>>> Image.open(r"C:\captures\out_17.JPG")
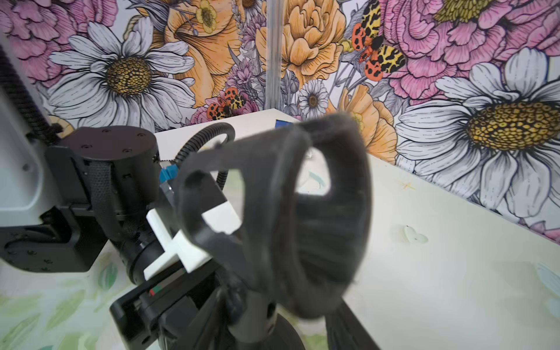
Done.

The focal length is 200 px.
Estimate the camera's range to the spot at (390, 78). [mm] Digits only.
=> 452
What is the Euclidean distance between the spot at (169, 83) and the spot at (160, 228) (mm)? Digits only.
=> 552
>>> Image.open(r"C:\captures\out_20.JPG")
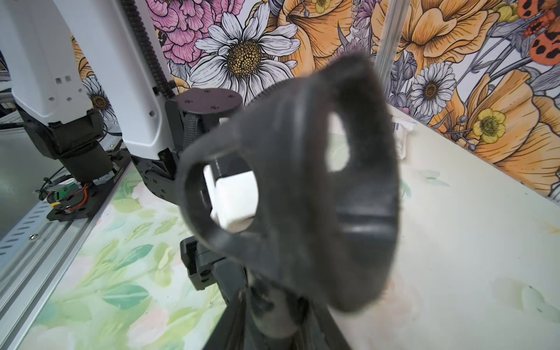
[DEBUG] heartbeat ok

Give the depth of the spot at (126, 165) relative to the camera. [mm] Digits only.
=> 412
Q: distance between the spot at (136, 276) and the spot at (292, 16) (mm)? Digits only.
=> 635
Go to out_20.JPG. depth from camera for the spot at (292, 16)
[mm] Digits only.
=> 527
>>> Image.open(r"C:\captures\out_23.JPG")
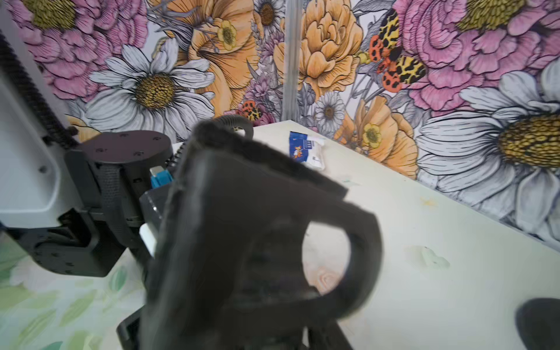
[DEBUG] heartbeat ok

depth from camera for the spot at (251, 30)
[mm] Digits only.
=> 586
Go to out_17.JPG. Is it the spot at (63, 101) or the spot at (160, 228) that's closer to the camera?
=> spot at (160, 228)
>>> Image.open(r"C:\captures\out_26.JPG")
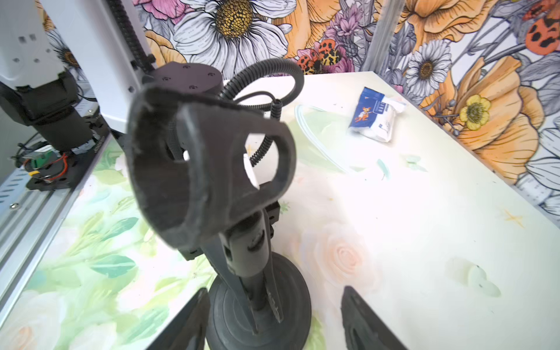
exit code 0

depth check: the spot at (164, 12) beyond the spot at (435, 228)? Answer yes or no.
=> Yes
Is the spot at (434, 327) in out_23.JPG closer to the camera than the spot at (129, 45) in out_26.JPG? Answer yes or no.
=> No
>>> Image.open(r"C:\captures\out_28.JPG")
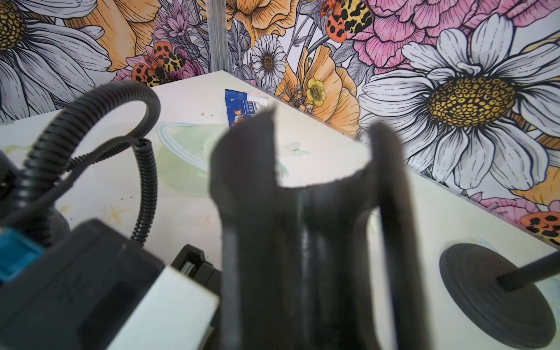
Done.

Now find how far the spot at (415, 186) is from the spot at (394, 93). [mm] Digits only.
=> 172
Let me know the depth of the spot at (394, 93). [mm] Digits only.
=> 384
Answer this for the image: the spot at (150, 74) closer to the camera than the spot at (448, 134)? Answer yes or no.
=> No
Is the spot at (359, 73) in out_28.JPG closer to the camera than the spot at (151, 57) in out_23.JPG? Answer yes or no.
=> Yes
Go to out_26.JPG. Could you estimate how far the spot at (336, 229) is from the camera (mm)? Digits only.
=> 278
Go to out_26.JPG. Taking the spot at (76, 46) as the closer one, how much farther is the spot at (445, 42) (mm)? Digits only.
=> 270
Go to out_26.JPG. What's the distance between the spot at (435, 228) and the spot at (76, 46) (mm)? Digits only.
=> 453
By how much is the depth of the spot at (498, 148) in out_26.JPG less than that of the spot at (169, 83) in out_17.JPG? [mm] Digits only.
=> 169
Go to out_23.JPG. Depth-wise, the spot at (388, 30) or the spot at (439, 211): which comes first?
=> spot at (439, 211)
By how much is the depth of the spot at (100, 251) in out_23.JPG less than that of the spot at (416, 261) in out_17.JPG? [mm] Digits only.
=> 95
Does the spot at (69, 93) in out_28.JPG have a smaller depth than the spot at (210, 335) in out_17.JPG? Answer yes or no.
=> No
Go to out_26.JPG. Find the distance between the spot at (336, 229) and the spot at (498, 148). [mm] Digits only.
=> 369
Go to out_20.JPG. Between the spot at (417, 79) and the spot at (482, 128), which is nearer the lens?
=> spot at (482, 128)
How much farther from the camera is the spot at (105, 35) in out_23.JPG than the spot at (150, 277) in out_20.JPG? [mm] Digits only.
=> 195
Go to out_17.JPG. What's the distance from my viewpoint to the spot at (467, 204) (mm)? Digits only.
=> 371
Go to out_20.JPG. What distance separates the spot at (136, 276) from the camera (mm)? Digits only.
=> 242
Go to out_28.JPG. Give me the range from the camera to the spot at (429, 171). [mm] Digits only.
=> 410
